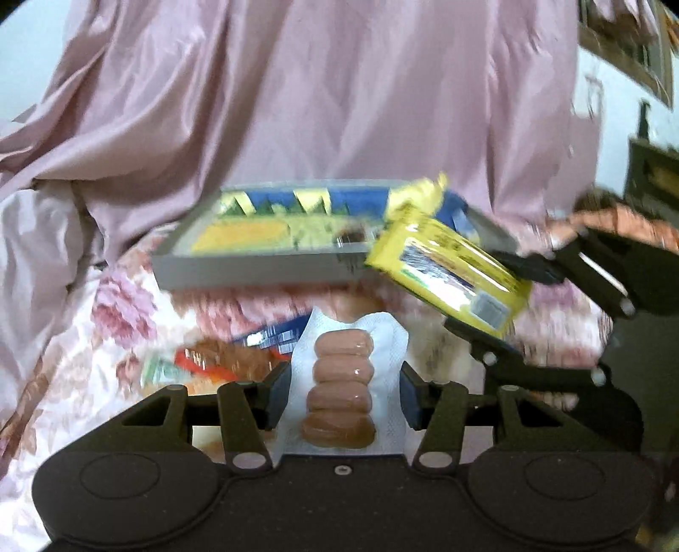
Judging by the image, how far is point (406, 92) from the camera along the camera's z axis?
18.87 inches

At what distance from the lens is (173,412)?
0.074 m

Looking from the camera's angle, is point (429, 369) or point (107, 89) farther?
point (107, 89)

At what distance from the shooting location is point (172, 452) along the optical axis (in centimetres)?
5.6

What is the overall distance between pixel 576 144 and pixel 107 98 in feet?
3.479

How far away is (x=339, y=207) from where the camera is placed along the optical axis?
1.511ft

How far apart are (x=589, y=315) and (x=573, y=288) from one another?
0.045m

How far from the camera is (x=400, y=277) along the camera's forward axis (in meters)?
0.197

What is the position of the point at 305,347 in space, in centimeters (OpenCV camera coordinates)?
(-1.9, 2.7, 15.7)

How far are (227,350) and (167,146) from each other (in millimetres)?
319

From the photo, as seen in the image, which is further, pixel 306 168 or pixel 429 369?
pixel 306 168

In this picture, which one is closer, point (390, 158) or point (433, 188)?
point (433, 188)

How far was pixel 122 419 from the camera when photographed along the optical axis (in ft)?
0.211

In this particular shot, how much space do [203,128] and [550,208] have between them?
845 mm

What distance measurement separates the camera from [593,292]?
0.423 feet

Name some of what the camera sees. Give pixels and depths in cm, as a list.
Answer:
- grey tray (255, 272): 25.8 cm
- floral sheet (119, 314): 28.8 cm
- pink satin quilt (340, 106): 49.4 cm
- yellow biscuit pack (450, 272): 19.5 cm
- blue sachet (272, 336): 29.1 cm
- red snack pack (204, 361): 22.5 cm

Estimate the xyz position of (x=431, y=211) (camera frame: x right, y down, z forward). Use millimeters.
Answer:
(130, -118, 441)

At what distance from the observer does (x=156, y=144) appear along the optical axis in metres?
0.344
